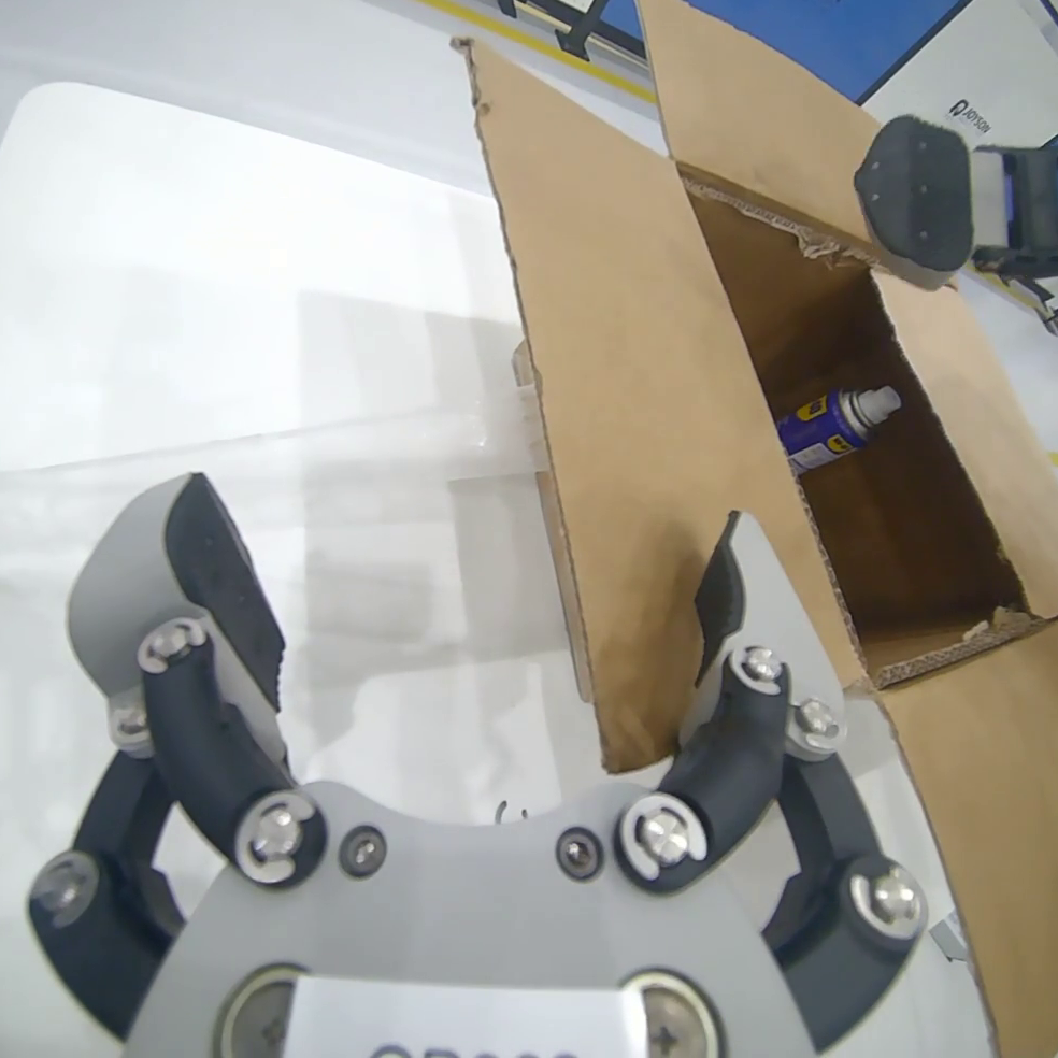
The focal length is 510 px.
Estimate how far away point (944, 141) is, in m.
0.163
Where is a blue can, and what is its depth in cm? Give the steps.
Position in the image: (835, 426)
Edge pixels: (827, 394), (854, 449)
Size in the image = sqrt((854 - 827)^2 + (449 - 394)^2) = 61 px
Physical size ≈ 4.1 cm
Depth = focal length * physical size / size in the image = 510 * 4.1 / 61 = 34.3 cm
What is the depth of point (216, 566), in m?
0.097
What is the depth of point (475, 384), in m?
0.349
